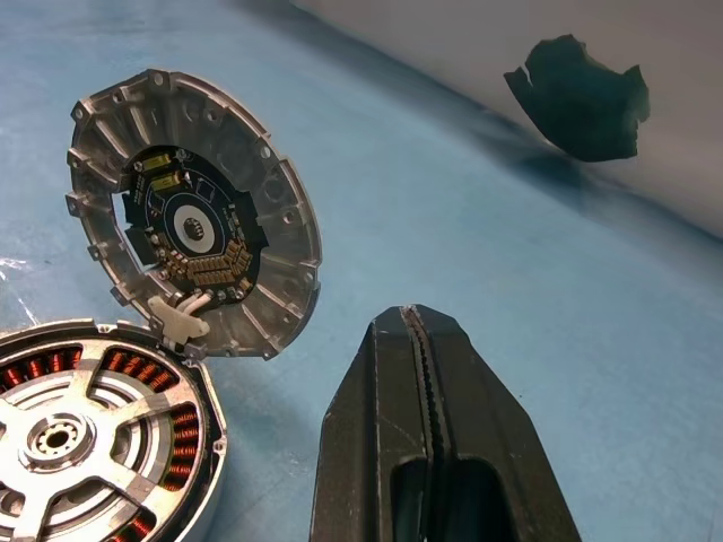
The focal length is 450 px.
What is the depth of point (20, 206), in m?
0.249
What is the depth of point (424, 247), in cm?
32.0
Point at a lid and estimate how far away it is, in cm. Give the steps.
Pixel: (215, 256)
Edge pixels: (127, 81), (265, 357)
Size in the image = √((265 − 127)² + (357 − 81)²) = 309 px
True size ≈ 9.2 cm
Depth = focal length × true size ÷ size in the image = 450 × 9.2 ÷ 309 = 13.4 cm
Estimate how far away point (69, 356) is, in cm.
16.1
